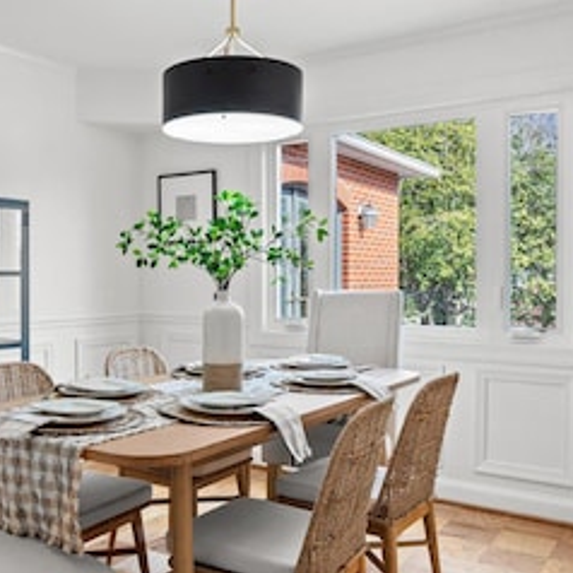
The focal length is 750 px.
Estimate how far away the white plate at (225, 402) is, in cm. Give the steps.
Endpoints: (179, 399), (273, 398)
True span ≈ 26.1 cm
Apparent span = √((273 - 179)² + (399 - 398)²) = 94 px
Distance = focal length · true span / apparent span = 750 · 26.1 / 94 = 208.2 cm
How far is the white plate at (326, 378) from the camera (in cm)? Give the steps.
Endpoints: (285, 381), (357, 377)
True span ≈ 24.2 cm
Apparent span = √((357 - 285)² + (381 - 377)²) = 72 px
Distance = focal length · true span / apparent span = 750 · 24.2 / 72 = 252.1 cm
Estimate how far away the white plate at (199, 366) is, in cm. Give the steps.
Endpoints: (175, 370), (267, 370)
True span ≈ 35.2 cm
Apparent span = 267 - 175 = 92 px
Distance = focal length · true span / apparent span = 750 · 35.2 / 92 = 287.0 cm
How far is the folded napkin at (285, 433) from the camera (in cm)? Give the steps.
Endpoints: (284, 397), (284, 464)
True span ≈ 17.7 cm
Apparent span = 464 - 397 = 67 px
Distance = focal length · true span / apparent span = 750 · 17.7 / 67 = 198.1 cm
